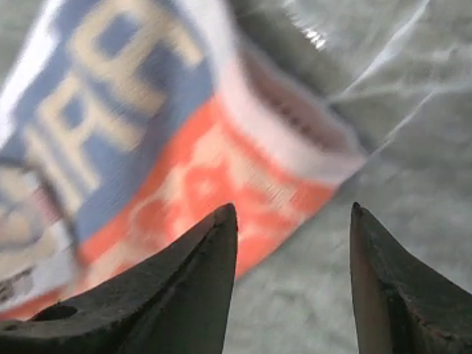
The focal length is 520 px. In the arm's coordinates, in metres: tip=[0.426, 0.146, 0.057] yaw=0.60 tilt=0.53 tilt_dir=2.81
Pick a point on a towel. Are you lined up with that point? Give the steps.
Towel: at (153, 117)
Going straight down, the gripper lands at: (320, 177)
Error right in the image ≈ -0.067 m
Error up in the image ≈ 0.010 m
Image right, in the arm's axes = (cos(yaw), sin(yaw)) = (cos(0.60), sin(0.60)) = (0.825, 0.565)
Image up, in the arm's axes = (-sin(yaw), cos(yaw)) = (-0.565, 0.825)
Move = error right × image right + error up × image up = -0.067 × (0.825, 0.565) + 0.010 × (-0.565, 0.825) = (-0.061, -0.030) m
Goal = tip + move = (0.426, 0.146) + (-0.061, -0.030) = (0.365, 0.116) m
Length of the move = √((-0.061)² + (-0.030)²) = 0.068 m
Lined up (within 0.02 m)? 0.068 ≥ 0.02, so no
